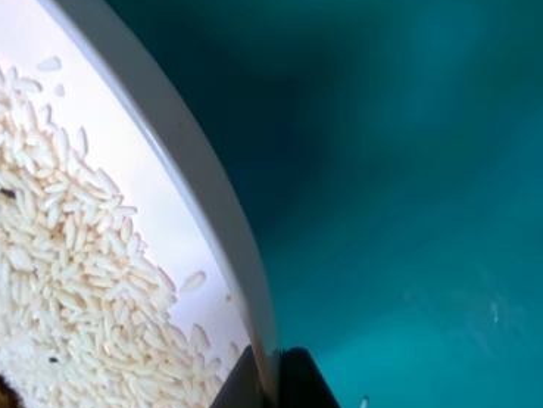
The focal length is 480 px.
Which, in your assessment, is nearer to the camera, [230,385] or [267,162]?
[230,385]

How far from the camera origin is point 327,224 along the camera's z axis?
0.15 metres

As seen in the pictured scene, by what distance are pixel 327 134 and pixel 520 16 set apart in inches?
2.25

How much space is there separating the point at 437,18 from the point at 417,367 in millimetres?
109

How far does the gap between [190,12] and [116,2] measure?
0.03 metres

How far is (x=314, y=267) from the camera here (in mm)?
162

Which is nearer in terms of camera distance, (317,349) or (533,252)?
(533,252)

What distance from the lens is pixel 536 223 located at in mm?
123

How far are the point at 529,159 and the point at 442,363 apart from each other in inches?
2.84

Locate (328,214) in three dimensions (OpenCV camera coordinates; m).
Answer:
(0.018, 0.003, 0.152)

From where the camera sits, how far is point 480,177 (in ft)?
0.41

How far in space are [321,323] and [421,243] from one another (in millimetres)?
50

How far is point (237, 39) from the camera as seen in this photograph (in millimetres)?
143

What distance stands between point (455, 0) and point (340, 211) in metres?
0.07

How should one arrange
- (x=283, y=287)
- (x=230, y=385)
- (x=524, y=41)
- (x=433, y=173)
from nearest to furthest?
(x=230, y=385) → (x=524, y=41) → (x=433, y=173) → (x=283, y=287)

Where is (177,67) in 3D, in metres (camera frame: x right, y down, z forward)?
(-0.031, -0.045, 0.156)

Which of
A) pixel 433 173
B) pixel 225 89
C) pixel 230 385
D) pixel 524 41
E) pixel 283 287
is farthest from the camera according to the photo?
pixel 283 287

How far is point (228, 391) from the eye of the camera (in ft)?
0.24

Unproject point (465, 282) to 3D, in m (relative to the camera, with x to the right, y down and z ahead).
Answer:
(0.057, 0.023, 0.139)

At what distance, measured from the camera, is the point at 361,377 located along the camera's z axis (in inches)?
6.77

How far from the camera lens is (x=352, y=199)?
14.6 centimetres

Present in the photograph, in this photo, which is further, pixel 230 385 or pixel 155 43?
pixel 155 43

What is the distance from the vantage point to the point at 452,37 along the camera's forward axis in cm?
11.6
